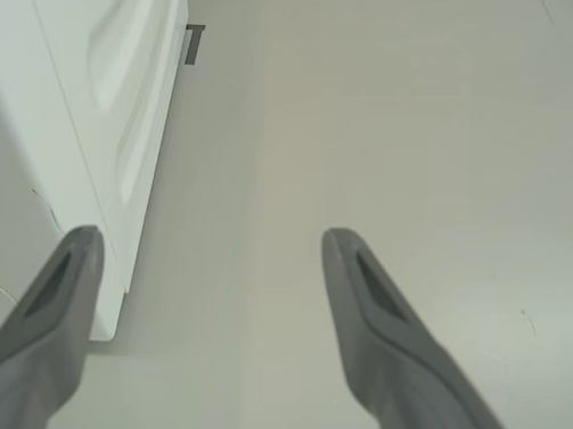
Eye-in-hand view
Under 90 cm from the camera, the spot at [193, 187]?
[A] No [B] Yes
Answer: [B] Yes
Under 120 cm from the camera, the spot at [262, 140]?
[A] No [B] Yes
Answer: [B] Yes
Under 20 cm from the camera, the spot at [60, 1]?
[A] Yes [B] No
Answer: [B] No
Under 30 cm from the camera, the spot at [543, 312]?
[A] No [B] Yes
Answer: [A] No
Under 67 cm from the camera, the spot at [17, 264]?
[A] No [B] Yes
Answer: [B] Yes
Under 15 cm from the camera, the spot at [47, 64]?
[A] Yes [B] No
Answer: [B] No
